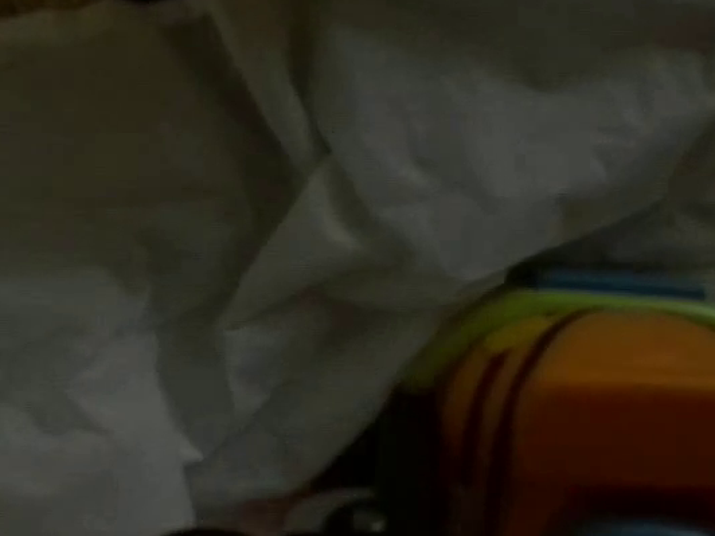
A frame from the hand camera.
Input: Give an estimate of the distance between point <145, 515> and point <428, 349>. In mm, please. Format: JSON
Output: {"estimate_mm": 49}
Input: Locate the crumpled white sheet with one point. Format: JSON
Output: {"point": [23, 274]}
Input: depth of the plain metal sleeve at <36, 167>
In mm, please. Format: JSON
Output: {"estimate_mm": null}
